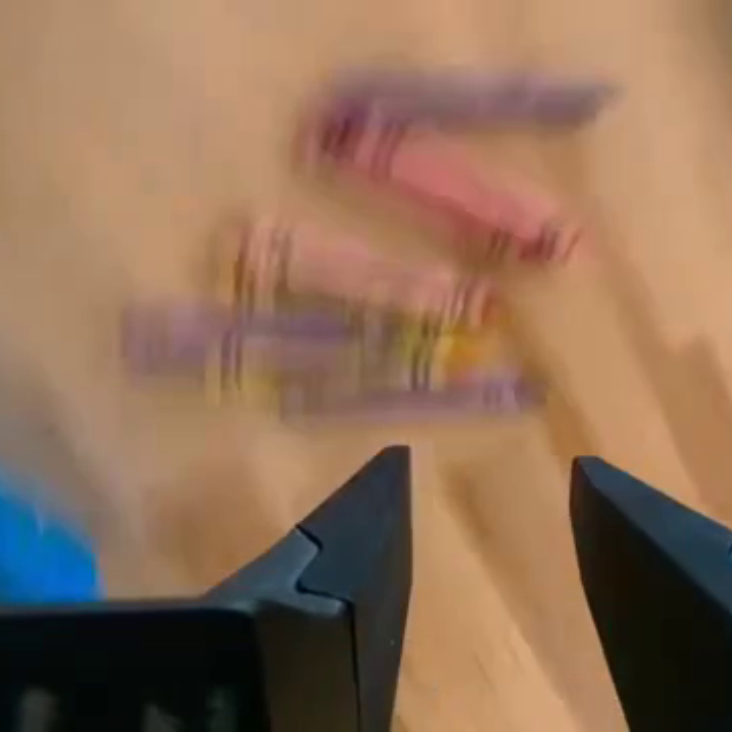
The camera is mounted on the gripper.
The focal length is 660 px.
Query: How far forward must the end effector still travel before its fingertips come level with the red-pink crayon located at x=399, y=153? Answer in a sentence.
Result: Along the tool axis, the red-pink crayon located at x=399, y=153 sits beyond the tool tip by 12.1 cm.
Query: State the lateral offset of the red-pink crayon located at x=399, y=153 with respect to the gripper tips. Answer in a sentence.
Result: Seen from the wrist camera, the red-pink crayon located at x=399, y=153 is offset from the fingertips by 2.5 cm to the left.
